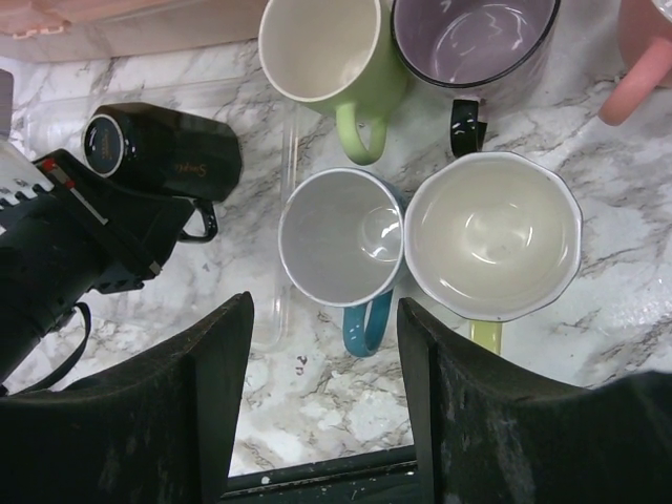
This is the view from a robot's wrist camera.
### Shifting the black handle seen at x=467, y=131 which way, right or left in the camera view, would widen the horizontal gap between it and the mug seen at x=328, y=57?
right

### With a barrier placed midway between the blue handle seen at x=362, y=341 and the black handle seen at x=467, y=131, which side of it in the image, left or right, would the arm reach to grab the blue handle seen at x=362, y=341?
left

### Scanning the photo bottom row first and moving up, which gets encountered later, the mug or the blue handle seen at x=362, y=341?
the mug

